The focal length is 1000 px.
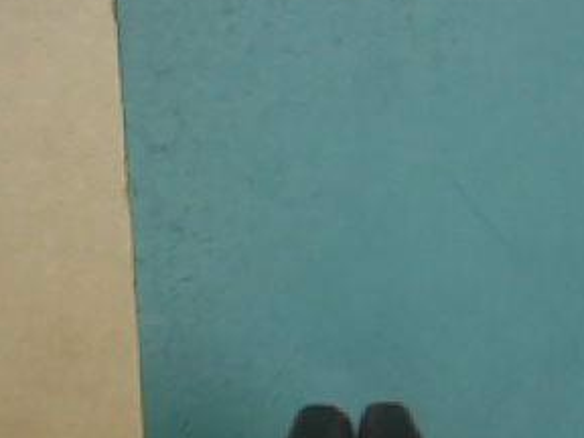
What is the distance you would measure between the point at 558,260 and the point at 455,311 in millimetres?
43

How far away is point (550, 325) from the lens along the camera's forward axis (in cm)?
35.1

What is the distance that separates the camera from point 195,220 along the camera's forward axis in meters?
0.35

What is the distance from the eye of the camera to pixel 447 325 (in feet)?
1.14

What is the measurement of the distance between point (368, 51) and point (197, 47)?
0.06m

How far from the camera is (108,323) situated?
1.099ft

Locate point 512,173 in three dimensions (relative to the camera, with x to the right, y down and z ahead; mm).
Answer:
(80, -17, 361)

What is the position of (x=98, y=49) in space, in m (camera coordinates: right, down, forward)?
(-0.067, -0.059, 0.354)

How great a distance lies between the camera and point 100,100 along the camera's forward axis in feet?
1.15

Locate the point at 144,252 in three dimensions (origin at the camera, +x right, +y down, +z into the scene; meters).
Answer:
(-0.050, 0.011, 0.342)

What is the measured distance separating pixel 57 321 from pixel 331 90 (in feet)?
0.41

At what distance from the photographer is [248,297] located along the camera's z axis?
13.49 inches

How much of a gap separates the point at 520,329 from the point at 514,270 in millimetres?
21

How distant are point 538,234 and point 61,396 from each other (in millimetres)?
174

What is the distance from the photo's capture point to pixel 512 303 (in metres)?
0.35

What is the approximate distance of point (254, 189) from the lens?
1.150 feet

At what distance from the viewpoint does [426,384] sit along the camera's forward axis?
13.50 inches

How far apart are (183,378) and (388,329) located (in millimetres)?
72
